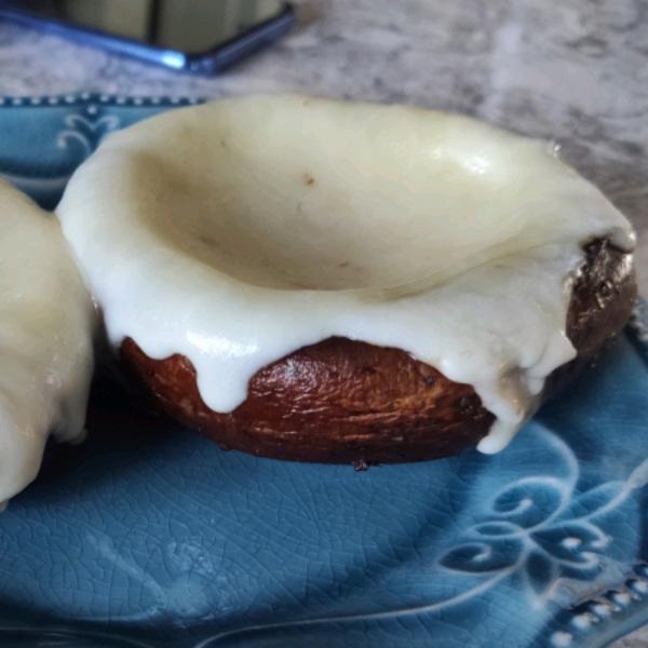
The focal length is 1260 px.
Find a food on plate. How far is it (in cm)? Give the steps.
Location: (347, 272)
Endpoints: (70, 242), (628, 302)
Span in pixels = √((628 - 70)² + (302 - 242)²) = 561 px
Actual span ≈ 8.6 cm
Depth = focal length × actual span / span in pixels = 1260 × 8.6 / 561 = 19.3 cm
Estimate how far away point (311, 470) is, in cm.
20.0
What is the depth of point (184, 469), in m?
0.198
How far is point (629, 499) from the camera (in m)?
0.191
